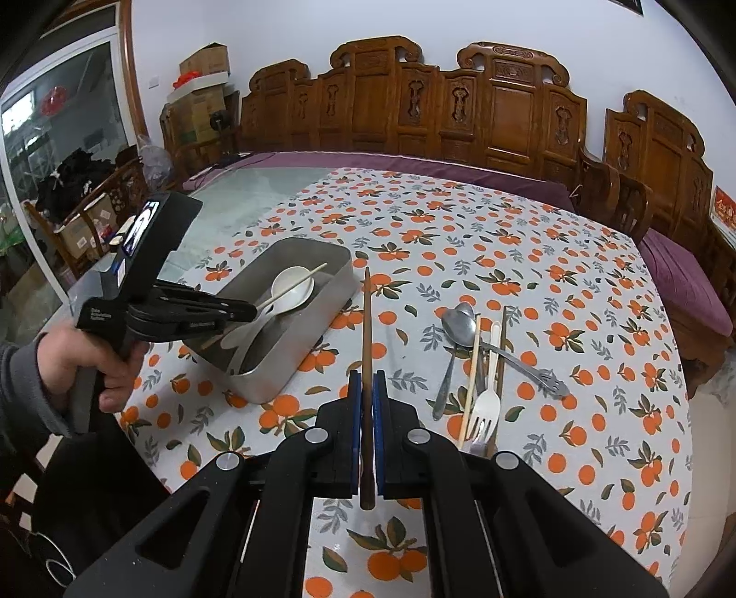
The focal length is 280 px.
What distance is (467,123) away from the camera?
1.021m

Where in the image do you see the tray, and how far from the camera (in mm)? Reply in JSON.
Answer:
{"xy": [331, 294], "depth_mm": 310}

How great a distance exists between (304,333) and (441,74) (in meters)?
1.365

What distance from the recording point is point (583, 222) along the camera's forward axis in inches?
19.59

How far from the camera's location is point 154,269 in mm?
150

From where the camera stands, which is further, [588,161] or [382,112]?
[382,112]

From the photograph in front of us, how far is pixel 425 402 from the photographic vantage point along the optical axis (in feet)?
0.826

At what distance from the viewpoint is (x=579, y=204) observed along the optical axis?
75.8cm

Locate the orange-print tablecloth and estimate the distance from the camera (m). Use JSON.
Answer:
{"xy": [529, 257], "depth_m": 0.401}

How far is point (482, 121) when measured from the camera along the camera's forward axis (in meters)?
0.980

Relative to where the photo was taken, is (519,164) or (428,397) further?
(519,164)

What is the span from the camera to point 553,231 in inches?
18.21

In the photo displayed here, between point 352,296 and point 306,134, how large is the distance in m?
1.511

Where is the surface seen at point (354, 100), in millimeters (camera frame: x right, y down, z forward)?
(-62, -1110, 1198)

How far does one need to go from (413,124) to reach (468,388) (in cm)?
131.4

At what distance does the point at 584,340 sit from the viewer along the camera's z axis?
278 millimetres

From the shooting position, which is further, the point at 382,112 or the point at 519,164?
the point at 382,112

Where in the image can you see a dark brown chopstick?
(365, 331)

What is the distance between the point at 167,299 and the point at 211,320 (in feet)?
0.135

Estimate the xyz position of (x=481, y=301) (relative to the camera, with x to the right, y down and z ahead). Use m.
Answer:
(0.146, -0.012, 0.340)
